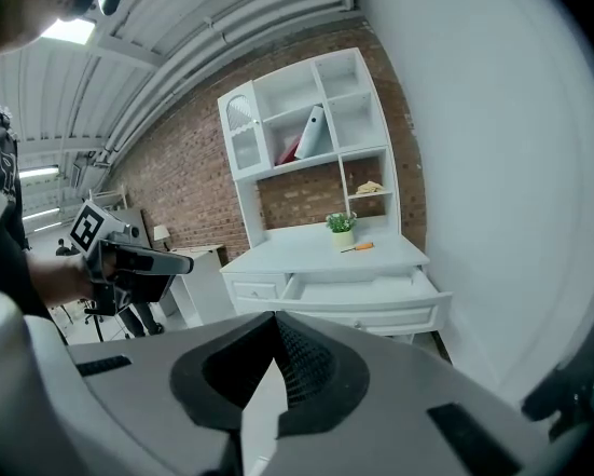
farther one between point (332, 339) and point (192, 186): Point (192, 186).
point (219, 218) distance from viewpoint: 1.6 metres.
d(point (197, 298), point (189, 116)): 1.9 metres.
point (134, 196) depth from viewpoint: 1.9 metres.
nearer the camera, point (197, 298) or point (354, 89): Point (354, 89).
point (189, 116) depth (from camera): 1.3 metres.
